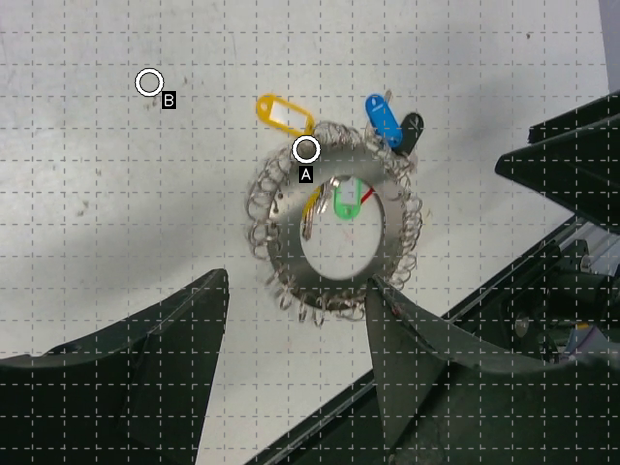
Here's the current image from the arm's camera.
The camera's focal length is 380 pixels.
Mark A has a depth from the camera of 296 mm.
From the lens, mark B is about 239 mm away.
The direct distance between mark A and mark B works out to 118 mm.
